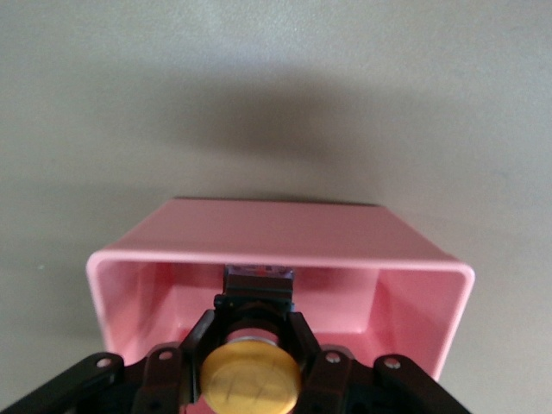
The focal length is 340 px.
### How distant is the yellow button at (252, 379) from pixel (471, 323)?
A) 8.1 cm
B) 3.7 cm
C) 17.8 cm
C

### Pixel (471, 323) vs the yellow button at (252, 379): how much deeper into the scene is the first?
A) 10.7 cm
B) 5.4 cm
A

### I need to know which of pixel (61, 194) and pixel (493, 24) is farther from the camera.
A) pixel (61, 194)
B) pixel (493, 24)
A

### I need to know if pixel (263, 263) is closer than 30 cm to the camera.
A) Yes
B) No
A

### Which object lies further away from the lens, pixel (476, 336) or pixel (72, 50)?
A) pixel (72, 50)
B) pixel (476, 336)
B

